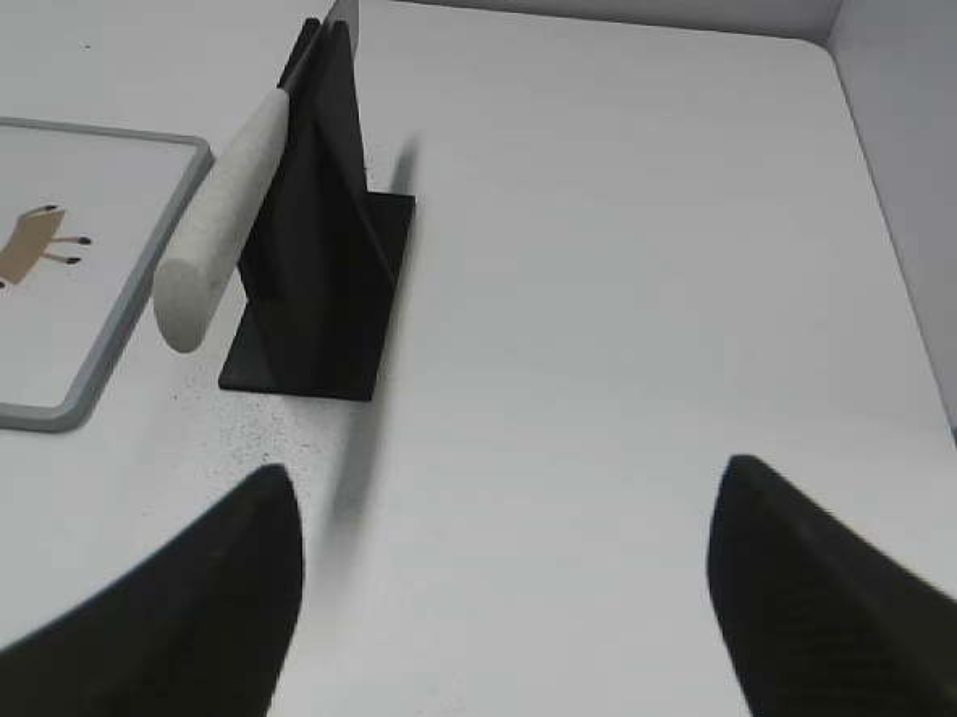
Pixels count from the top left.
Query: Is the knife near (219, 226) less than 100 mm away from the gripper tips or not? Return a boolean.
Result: false
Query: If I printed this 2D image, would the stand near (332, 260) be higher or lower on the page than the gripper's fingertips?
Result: higher
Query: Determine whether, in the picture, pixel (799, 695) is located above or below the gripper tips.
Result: below
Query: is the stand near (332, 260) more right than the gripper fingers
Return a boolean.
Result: false
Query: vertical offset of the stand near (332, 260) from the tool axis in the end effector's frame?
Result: down by 51 mm
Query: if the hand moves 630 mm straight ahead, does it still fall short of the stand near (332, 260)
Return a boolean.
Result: false
